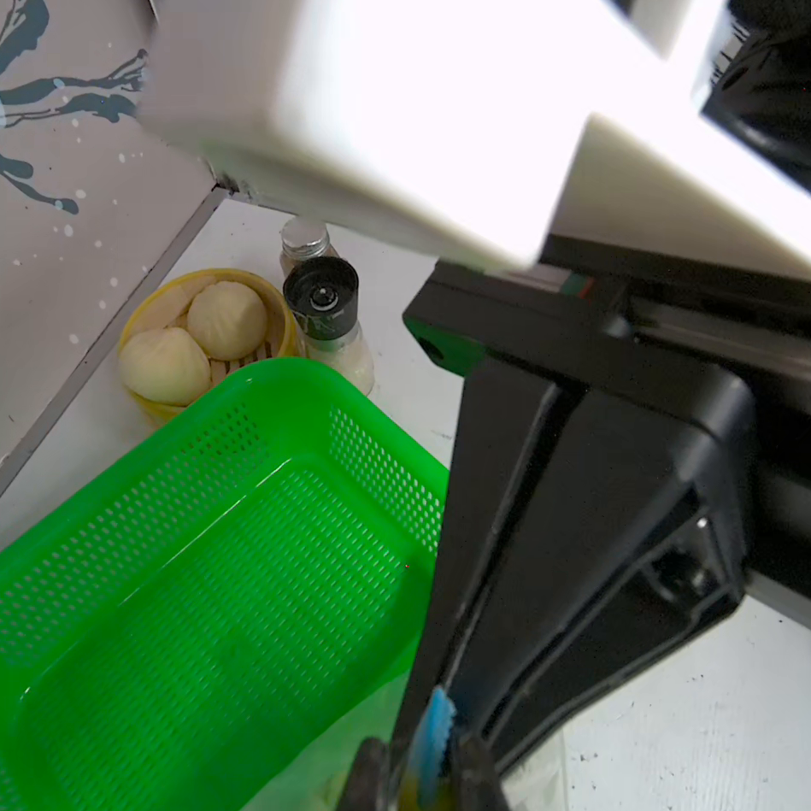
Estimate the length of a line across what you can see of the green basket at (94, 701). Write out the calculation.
Real span: about 23.5 cm
Edges: (18, 540), (259, 788)
Span in pixels = sqrt((259 - 18)^2 + (788 - 540)^2) = 346 px
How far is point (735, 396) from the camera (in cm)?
8.3
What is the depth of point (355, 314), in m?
0.481
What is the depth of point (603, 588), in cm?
9.1
